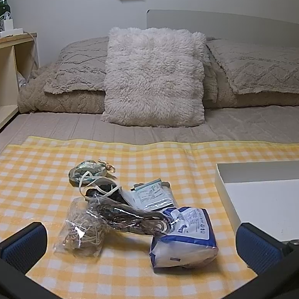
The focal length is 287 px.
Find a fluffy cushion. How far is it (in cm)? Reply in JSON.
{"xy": [153, 78], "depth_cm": 94.7}
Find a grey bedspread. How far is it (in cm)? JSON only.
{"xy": [257, 123], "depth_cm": 99.3}
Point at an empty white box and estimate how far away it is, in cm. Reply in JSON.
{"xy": [295, 204], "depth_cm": 53.9}
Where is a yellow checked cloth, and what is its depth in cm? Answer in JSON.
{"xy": [7, 177], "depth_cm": 62.1}
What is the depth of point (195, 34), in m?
0.996
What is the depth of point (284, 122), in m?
0.994
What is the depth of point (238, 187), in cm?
61.6
